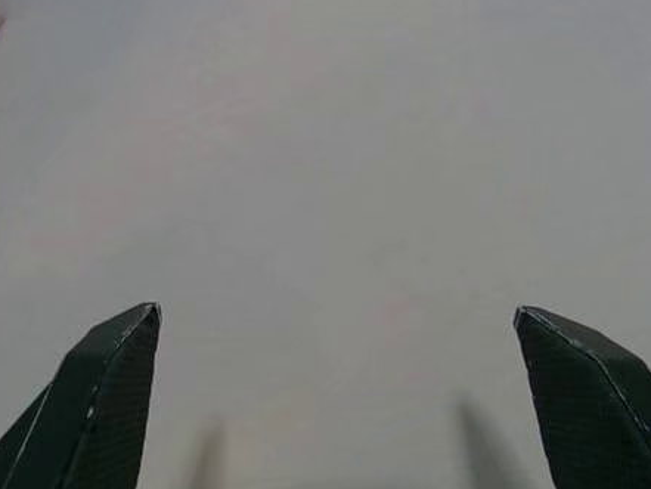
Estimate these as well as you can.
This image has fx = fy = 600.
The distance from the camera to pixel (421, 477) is 15.8 centimeters.
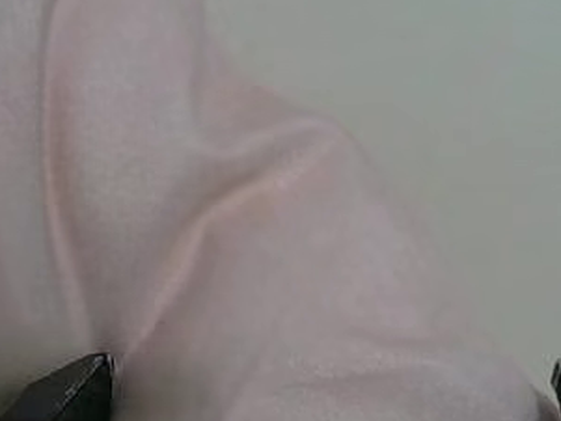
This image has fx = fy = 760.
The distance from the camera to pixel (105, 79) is 10.7 centimeters.
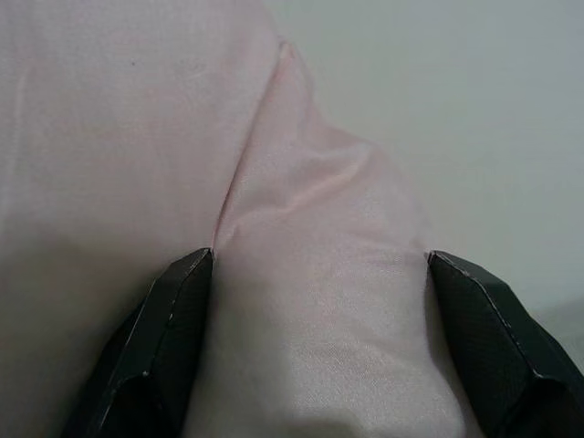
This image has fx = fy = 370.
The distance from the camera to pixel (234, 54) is 10.8 centimeters.
